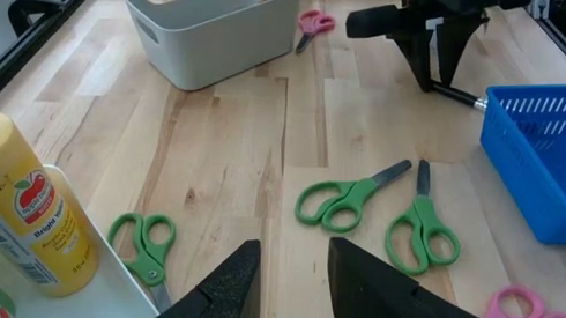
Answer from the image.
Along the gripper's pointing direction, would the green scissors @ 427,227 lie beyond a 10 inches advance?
nope
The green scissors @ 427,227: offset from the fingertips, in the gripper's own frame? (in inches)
right: 5.0 inches, down: 3.1 inches and forward: 7.1 inches
